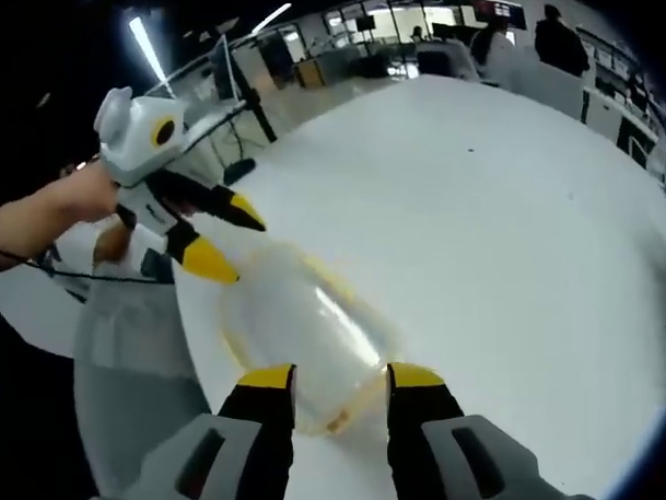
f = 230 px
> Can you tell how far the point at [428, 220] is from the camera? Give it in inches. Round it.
12 inches
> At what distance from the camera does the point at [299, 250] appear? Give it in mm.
331 millimetres
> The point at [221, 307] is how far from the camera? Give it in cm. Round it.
31 centimetres
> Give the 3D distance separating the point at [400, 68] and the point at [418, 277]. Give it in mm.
5404 millimetres
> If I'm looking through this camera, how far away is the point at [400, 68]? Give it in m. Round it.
3.69 metres
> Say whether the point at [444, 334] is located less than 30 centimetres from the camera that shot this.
yes
